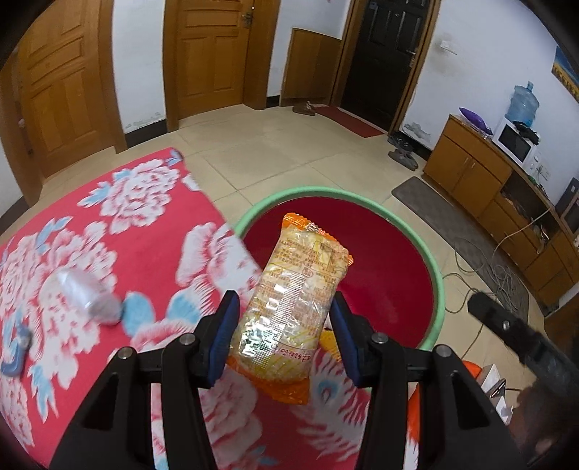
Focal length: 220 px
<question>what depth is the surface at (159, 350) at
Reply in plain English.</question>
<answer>Roughly 71 millimeters.</answer>
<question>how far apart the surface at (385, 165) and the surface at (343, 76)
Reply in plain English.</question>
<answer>Around 1445 millimeters.</answer>
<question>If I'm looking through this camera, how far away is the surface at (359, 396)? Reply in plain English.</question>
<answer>Close to 126 millimeters.</answer>
